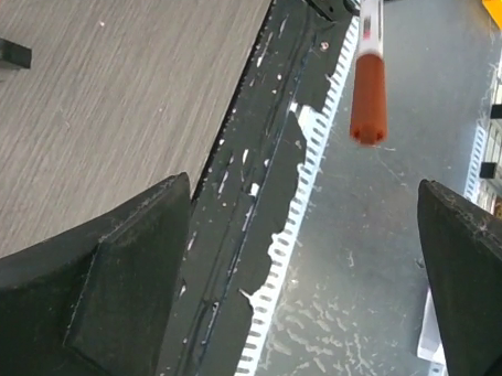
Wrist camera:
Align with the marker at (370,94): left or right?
The marker at (370,94)? right.
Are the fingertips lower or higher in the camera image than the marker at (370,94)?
In the camera image, the fingertips appear lower than the marker at (370,94).
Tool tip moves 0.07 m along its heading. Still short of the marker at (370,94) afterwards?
nope
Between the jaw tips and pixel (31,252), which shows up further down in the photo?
Pixel (31,252) is further down in the photo.
